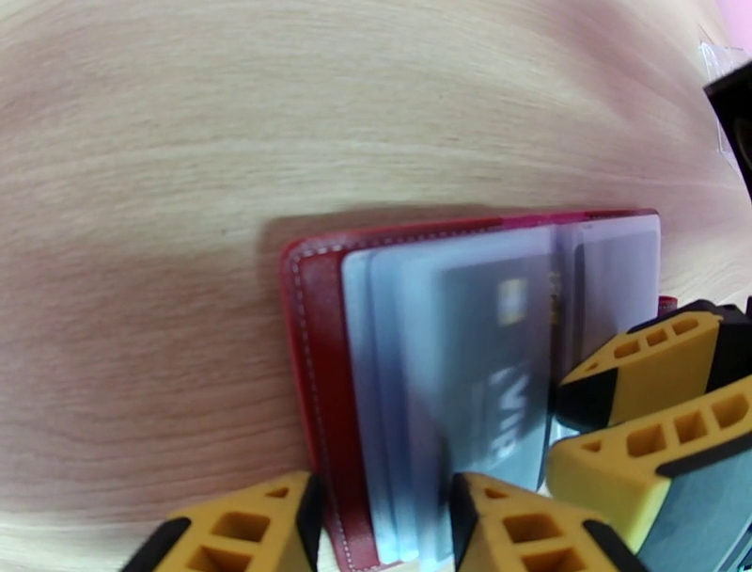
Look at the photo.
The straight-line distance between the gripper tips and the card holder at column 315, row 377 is 3.5 centimetres.
